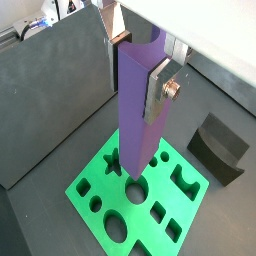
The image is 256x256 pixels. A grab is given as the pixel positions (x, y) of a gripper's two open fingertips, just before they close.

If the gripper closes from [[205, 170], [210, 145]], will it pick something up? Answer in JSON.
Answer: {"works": true}

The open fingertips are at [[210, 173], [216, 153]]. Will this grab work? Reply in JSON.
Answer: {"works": true}

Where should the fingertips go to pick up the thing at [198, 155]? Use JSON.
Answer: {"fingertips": [[228, 159], [234, 191]]}

